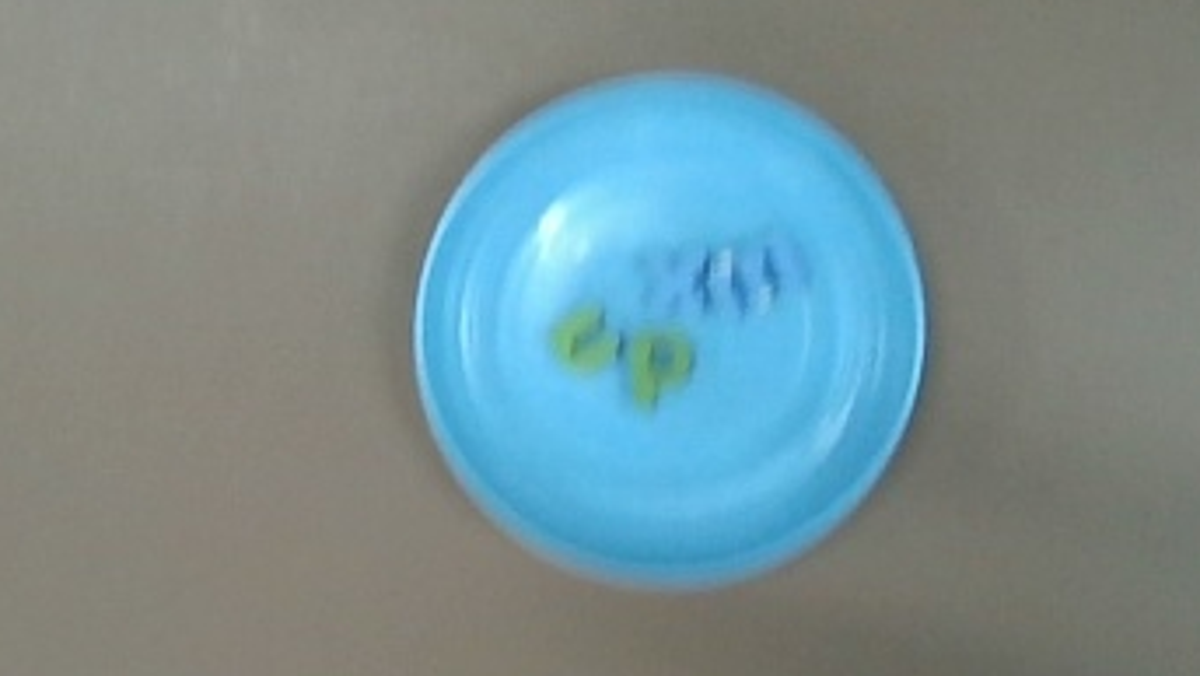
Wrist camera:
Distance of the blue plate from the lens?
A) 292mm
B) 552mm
B
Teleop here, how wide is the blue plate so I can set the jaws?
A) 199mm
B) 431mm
A
